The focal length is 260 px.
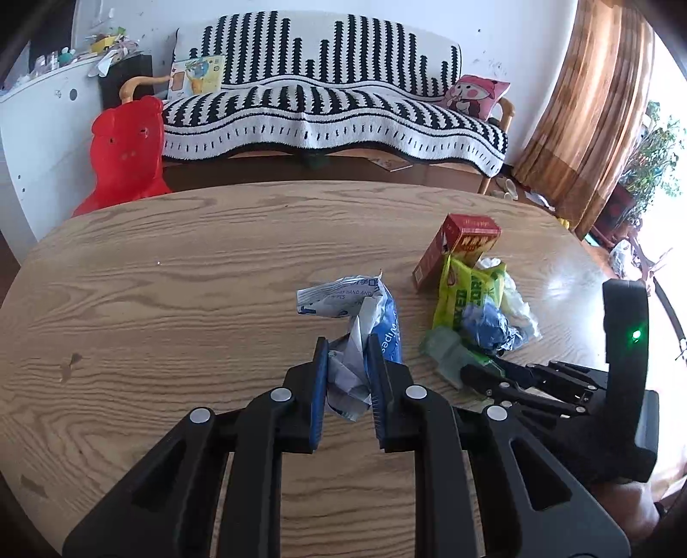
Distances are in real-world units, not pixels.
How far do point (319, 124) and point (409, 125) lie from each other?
1.055 ft

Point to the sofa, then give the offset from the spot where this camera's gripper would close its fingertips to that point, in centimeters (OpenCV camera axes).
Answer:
(335,107), offset (-2.6, -61.9, 62.7)

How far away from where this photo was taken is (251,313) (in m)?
0.222

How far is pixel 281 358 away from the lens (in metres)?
0.199

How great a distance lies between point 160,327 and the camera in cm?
19.6

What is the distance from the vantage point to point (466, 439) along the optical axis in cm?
6.2

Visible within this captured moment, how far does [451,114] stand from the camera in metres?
0.863

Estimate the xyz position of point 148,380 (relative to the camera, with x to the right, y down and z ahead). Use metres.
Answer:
(-0.161, 0.084, 0.163)

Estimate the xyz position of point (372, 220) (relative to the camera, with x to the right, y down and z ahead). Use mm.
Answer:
(38, -76, 333)

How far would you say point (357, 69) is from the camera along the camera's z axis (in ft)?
3.333

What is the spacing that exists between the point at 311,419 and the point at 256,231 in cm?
26.1

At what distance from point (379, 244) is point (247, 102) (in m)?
0.771

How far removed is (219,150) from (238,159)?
10.8 centimetres

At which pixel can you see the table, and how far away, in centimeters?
(171, 266), 24.3 centimeters

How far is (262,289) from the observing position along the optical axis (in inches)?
9.50

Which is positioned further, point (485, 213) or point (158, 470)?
point (485, 213)

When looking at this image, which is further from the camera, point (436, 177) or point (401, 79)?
point (436, 177)

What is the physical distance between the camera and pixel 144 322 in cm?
19.6

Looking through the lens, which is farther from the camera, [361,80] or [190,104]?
[361,80]
